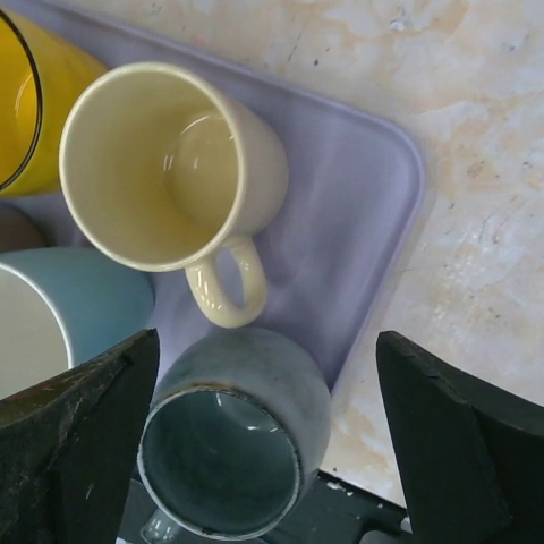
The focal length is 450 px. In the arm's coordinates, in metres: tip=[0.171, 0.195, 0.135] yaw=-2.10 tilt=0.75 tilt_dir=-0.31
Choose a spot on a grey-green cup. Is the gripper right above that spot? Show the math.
Grey-green cup: pixel (235, 442)
Spot straight below the gripper: (311, 281)
Gap right in the picture ~ -0.040 m
Gap up in the picture ~ -0.095 m
Picture right, in the arm's axes = (cos(yaw), sin(yaw)) = (cos(-2.10), sin(-2.10)) = (-0.505, -0.863)
Picture up, in the arm's axes = (-sin(yaw), cos(yaw)) = (0.863, -0.505)
Move = gap right * picture right + gap up * picture up = -0.040 * (-0.505, -0.863) + (-0.095) * (0.863, -0.505) = (-0.062, 0.082) m
Goal = tip + move = (0.171, 0.195) + (-0.062, 0.082) = (0.109, 0.277) m
Length of the move = sqrt((-0.062)**2 + 0.082**2) = 0.103 m
Lined up (within 0.02 m)? 0.103 >= 0.02, so no
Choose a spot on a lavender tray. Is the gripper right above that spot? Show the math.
Lavender tray: pixel (330, 248)
Spot straight below the gripper: (311, 281)
Gap right in the picture ~ 0.012 m
Gap up in the picture ~ 0.020 m
Picture right, in the arm's axes = (cos(yaw), sin(yaw)) = (cos(-2.10), sin(-2.10)) = (-0.505, -0.863)
Picture up, in the arm's axes = (-sin(yaw), cos(yaw)) = (0.863, -0.505)
Move = gap right * picture right + gap up * picture up = 0.012 * (-0.505, -0.863) + 0.020 * (0.863, -0.505) = (0.011, -0.020) m
Goal = tip + move = (0.171, 0.195) + (0.011, -0.020) = (0.182, 0.175) m
Length of the move = sqrt(0.011**2 + (-0.020)**2) = 0.023 m
Lined up (within 0.02 m)? 0.023 >= 0.02, so no
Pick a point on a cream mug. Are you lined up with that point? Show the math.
Cream mug: pixel (173, 172)
Spot straight below the gripper: (311, 281)
Gap right in the picture ~ -0.083 m
Gap up in the picture ~ 0.064 m
Picture right, in the arm's axes = (cos(yaw), sin(yaw)) = (cos(-2.10), sin(-2.10)) = (-0.505, -0.863)
Picture up, in the arm's axes = (-sin(yaw), cos(yaw)) = (0.863, -0.505)
Move = gap right * picture right + gap up * picture up = -0.083 * (-0.505, -0.863) + 0.064 * (0.863, -0.505) = (0.097, 0.039) m
Goal = tip + move = (0.171, 0.195) + (0.097, 0.039) = (0.268, 0.234) m
Length of the move = sqrt(0.097**2 + 0.039**2) = 0.105 m
Lined up (within 0.02 m)? 0.105 >= 0.02, so no
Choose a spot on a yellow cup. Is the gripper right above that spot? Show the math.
Yellow cup: pixel (0, 82)
Spot straight below the gripper: (311, 281)
Gap right in the picture ~ -0.175 m
Gap up in the picture ~ 0.113 m
Picture right, in the arm's axes = (cos(yaw), sin(yaw)) = (cos(-2.10), sin(-2.10)) = (-0.505, -0.863)
Picture up, in the arm's axes = (-sin(yaw), cos(yaw)) = (0.863, -0.505)
Move = gap right * picture right + gap up * picture up = -0.175 * (-0.505, -0.863) + 0.113 * (0.863, -0.505) = (0.186, 0.094) m
Goal = tip + move = (0.171, 0.195) + (0.186, 0.094) = (0.357, 0.289) m
Length of the move = sqrt(0.186**2 + 0.094**2) = 0.208 m
Lined up (within 0.02 m)? 0.208 >= 0.02, so no
